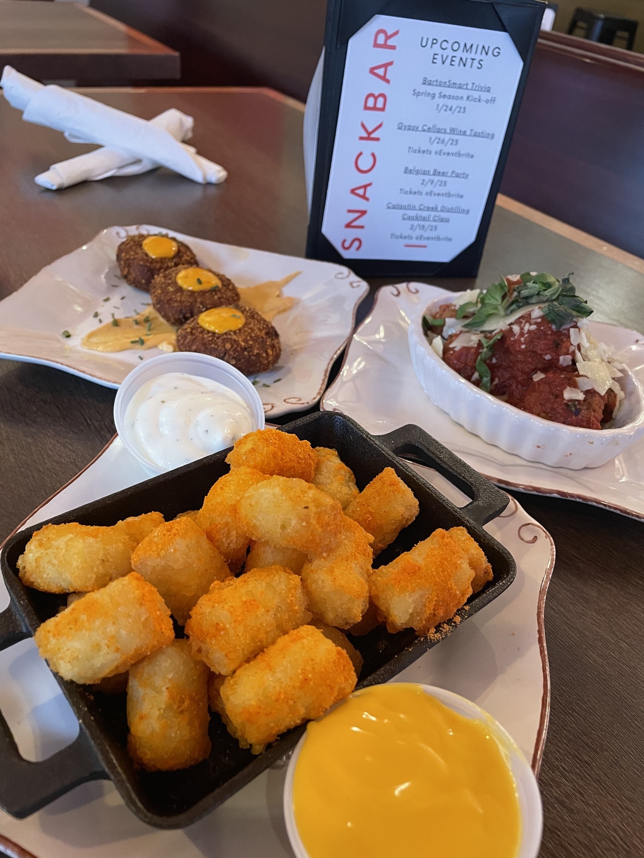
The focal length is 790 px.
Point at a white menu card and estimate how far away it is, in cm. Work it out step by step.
Location: (417, 138)
Endpoints: (381, 258), (452, 25)
Size in the image = √((452 - 381)² + (258 - 25)²) = 244 px
Actual size ≈ 15.3 cm
Distance from the camera = focal length · actual size / size in the image = 790 · 15.3 / 244 = 49.5 cm
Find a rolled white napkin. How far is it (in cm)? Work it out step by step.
Location: (112, 158)
Endpoints: (43, 186), (192, 124)
Size in the image = √((192 - 43)² + (186 - 124)²) = 161 px
Actual size ≈ 13.6 cm
Distance from the camera = focal length · actual size / size in the image = 790 · 13.6 / 161 = 66.7 cm
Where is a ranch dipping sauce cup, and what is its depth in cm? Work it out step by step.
Location: (185, 410)
Endpoints: (114, 422), (258, 395)
Size in the image = √((258 - 114)² + (422 - 395)²) = 147 px
Actual size ≈ 6.9 cm
Distance from the camera = focal length · actual size / size in the image = 790 · 6.9 / 147 = 37.1 cm
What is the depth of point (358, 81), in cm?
46.6
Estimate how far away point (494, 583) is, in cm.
29.7
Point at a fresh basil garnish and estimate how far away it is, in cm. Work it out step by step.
Location: (527, 295)
Endpoints: (458, 307), (582, 298)
Size in the image = √((582 - 458)² + (307 - 298)²) = 124 px
Actual size ≈ 6.5 cm
Distance from the camera = focal length · actual size / size in the image = 790 · 6.5 / 124 = 41.4 cm
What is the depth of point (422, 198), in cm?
52.9
